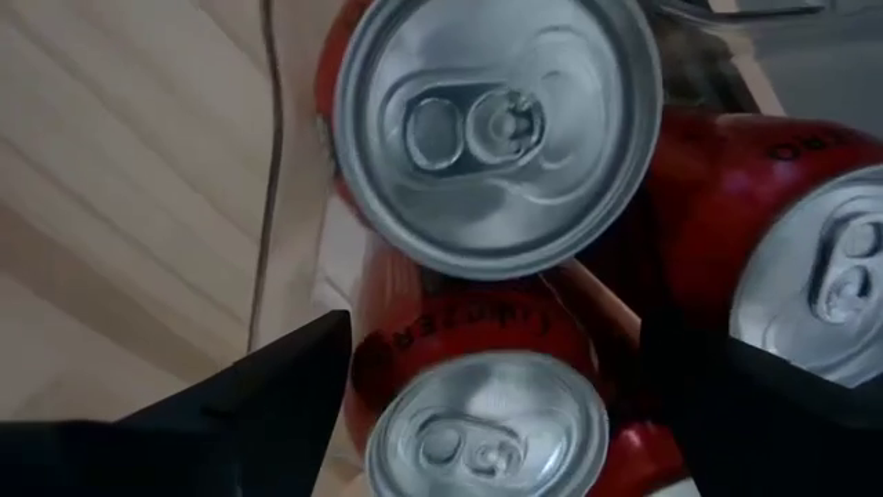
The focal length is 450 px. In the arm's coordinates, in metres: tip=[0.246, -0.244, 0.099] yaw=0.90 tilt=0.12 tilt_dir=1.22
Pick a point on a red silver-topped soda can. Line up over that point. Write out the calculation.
Red silver-topped soda can: pixel (494, 116)
Going straight down, the gripper lands at: (490, 328)
Offset right in the picture ≈ -0.005 m
Offset up in the picture ≈ 0.050 m
Picture right, in the arm's axes = (cos(yaw), sin(yaw)) = (cos(0.90), sin(0.90)) = (0.622, 0.783)
Picture up, in the arm's axes = (-sin(yaw), cos(yaw)) = (-0.783, 0.622)
Move = offset right * picture right + offset up * picture up = -0.005 * (0.622, 0.783) + 0.050 * (-0.783, 0.622) = (-0.042, 0.027) m
Goal = tip + move = (0.246, -0.244) + (-0.042, 0.027) = (0.204, -0.217) m
Distance to move = sqrt((-0.042)^2 + 0.027^2) = 0.050 m
Lined up already (within 0.02 m)? 0.050 >= 0.02, so no
